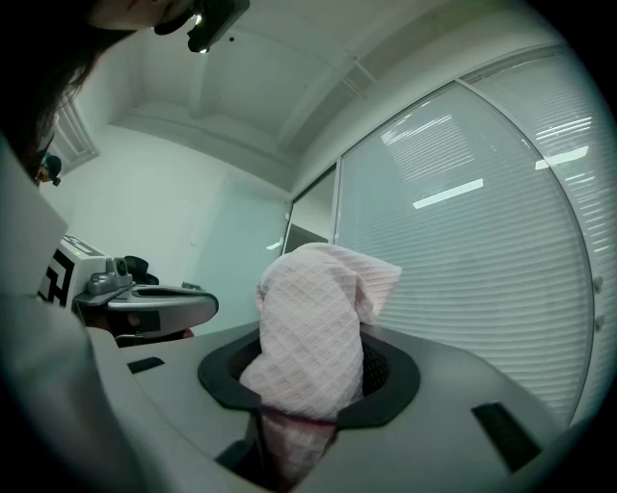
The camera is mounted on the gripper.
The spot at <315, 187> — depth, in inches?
63.9 in, roughly.

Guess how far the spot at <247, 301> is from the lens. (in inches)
I'd say 55.8 in.

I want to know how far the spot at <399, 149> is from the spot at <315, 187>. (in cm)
My estimate is 106.2 cm.

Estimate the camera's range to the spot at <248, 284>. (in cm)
The depth is 145.9 cm.

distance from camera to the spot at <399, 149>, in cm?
Somewhere near 67.0 cm.

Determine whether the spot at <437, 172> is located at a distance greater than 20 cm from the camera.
Yes

